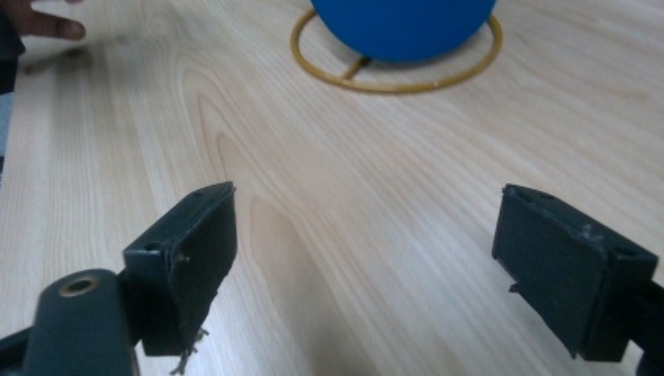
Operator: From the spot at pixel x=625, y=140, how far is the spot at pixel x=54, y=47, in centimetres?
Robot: That's roughly 43.3 cm.
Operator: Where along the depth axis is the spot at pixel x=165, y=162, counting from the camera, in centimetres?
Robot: It's roughly 19.5 cm from the lens.
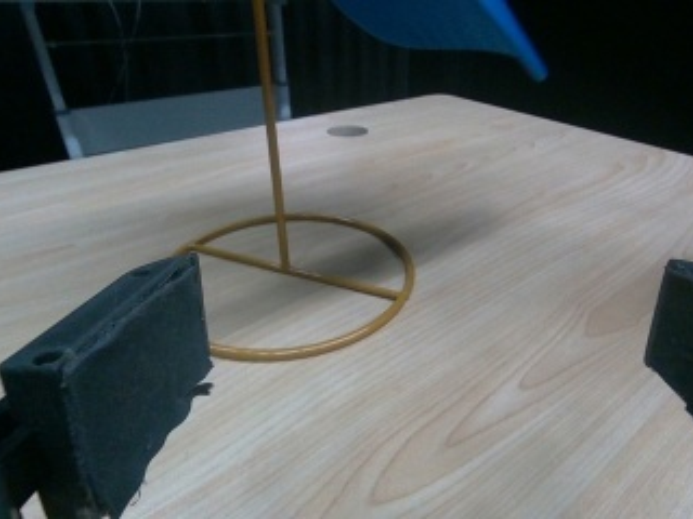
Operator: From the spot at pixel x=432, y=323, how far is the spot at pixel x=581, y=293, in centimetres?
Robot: That's roughly 9.8 cm.
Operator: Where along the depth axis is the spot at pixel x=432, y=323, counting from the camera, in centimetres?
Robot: It's roughly 25.4 cm from the lens.
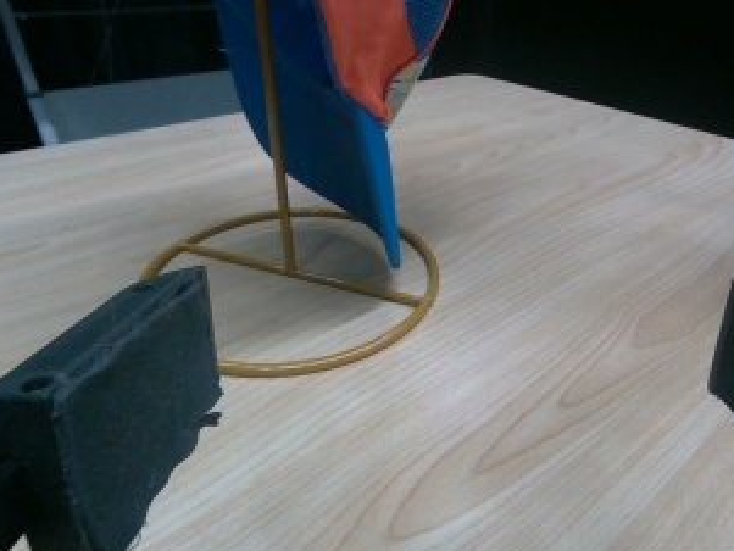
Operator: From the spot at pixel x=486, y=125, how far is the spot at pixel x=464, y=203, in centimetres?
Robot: That's roughly 19.6 cm.
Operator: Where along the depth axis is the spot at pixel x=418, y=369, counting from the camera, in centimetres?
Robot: It's roughly 22.9 cm from the lens.
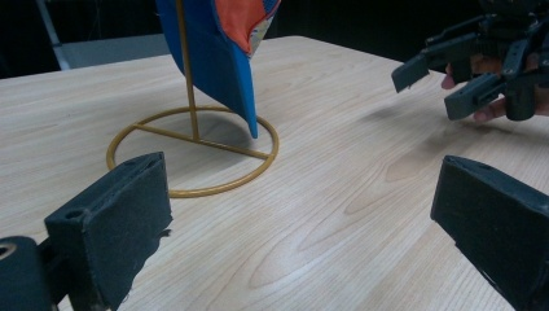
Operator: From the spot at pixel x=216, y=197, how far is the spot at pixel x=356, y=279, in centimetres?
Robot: That's roughly 11.2 cm.
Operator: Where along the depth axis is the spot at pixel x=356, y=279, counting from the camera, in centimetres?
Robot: It's roughly 16.1 cm from the lens.
